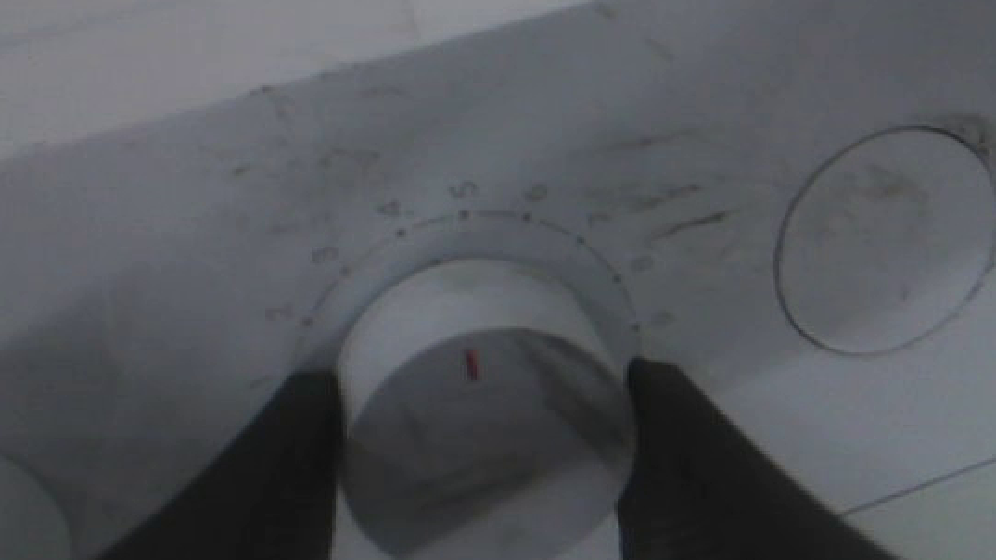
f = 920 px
Operator: Horizontal and vertical move so the jaws point at the round flush button at 891,241?
Robot: Right by 6.1 cm, then up by 1.7 cm.
Operator: In the approach direction, what's the distance between the fingertips and the round flush button at 891,241?
Robot: 2.2 cm.
